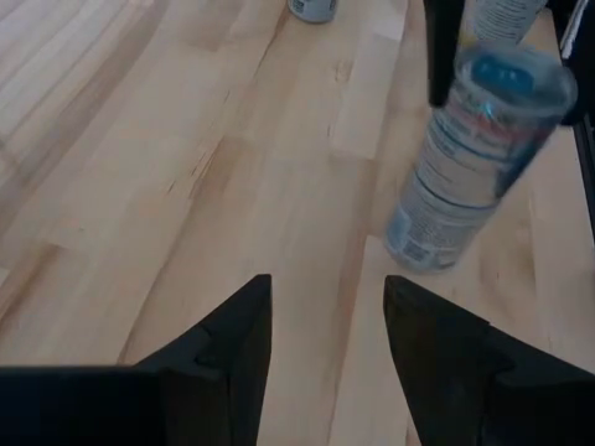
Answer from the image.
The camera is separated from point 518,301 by 30.6 cm.
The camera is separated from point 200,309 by 27.3 cm.
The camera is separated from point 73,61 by 38.1 cm.
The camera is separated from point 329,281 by 29.5 cm.
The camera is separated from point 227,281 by 28.5 cm.
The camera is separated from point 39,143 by 32.7 cm.
